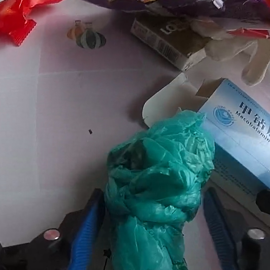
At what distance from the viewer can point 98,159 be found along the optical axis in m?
0.13

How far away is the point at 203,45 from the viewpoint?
189 mm

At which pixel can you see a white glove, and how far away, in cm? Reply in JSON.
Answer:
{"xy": [259, 64], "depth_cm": 17.5}

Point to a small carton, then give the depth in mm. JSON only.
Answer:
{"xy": [165, 41], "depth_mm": 188}

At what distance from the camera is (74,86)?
0.15 m

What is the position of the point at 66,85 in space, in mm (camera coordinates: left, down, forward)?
(50, -36, 150)

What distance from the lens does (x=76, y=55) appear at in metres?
0.17

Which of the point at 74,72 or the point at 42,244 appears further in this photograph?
the point at 74,72

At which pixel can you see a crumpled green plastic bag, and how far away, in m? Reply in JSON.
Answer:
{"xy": [155, 197], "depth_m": 0.093}

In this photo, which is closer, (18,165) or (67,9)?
(18,165)

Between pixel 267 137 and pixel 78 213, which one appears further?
pixel 267 137

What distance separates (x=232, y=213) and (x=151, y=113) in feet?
0.30

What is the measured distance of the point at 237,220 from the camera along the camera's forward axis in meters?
0.08

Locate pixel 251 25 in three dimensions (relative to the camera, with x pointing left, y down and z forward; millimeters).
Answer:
(-90, -88, 138)

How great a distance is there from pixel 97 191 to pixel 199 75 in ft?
0.45

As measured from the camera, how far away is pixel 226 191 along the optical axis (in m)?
0.14

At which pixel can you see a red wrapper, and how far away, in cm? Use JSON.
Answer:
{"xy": [12, 16], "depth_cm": 15.9}

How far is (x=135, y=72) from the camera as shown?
0.569ft

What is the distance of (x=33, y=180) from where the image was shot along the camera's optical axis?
4.56 inches

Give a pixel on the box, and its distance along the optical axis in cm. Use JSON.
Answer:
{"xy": [254, 144], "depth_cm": 13.9}

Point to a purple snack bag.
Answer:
(190, 6)

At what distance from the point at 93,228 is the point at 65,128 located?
0.219ft

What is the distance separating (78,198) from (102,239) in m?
0.03
